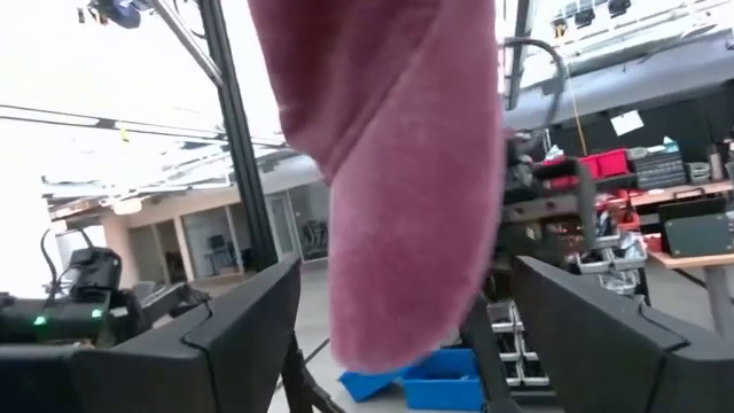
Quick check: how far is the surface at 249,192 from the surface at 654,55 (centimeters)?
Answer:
around 551 cm
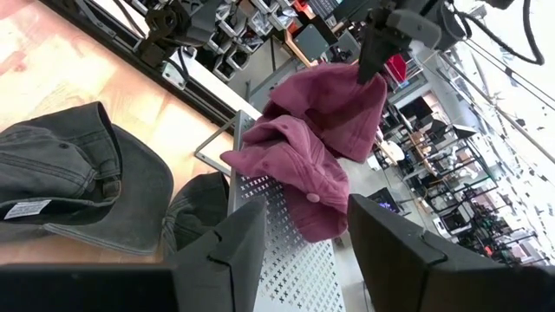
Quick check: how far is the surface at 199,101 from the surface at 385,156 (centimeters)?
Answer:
around 303 cm
